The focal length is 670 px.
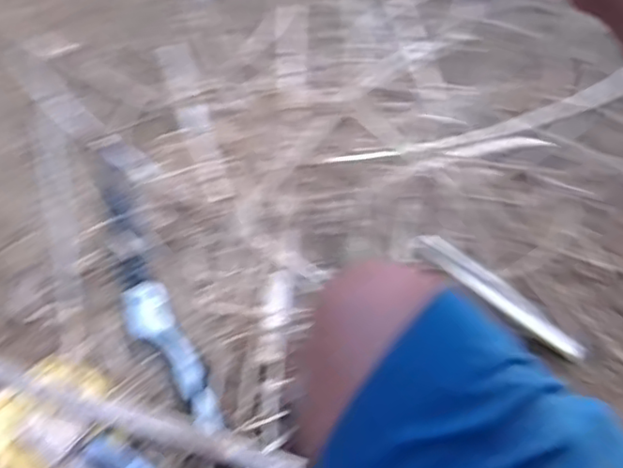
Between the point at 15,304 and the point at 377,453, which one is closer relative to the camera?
the point at 377,453

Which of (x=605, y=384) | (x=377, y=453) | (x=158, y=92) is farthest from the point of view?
(x=158, y=92)

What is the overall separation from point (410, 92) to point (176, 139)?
436 mm

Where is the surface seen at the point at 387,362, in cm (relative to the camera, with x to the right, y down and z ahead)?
(5.3, 8.8, 46.1)

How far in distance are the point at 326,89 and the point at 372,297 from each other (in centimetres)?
79.4

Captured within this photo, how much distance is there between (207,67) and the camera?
1281 millimetres

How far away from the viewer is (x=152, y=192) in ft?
3.626

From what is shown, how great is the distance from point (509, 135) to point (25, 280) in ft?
2.775

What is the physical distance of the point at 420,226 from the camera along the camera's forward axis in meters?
1.089

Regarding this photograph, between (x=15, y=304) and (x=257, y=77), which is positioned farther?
(x=257, y=77)

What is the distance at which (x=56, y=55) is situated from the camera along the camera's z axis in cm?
125.1

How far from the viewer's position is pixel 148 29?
53.42 inches

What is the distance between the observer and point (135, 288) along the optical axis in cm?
99.8

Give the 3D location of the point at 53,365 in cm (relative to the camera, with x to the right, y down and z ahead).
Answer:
(-35.6, 18.1, 94.8)

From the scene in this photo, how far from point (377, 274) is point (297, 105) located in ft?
2.412

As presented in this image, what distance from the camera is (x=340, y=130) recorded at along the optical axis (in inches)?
45.45

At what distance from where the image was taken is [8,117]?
3.855 ft

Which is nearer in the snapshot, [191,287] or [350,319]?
[350,319]

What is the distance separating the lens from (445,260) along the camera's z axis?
40.01 inches

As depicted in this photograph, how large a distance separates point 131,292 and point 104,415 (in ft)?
0.598

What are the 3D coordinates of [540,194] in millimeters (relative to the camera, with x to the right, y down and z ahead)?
(400, -70, 1158)

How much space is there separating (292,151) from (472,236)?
33.2 centimetres

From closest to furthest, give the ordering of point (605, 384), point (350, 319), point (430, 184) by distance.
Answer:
point (350, 319)
point (605, 384)
point (430, 184)
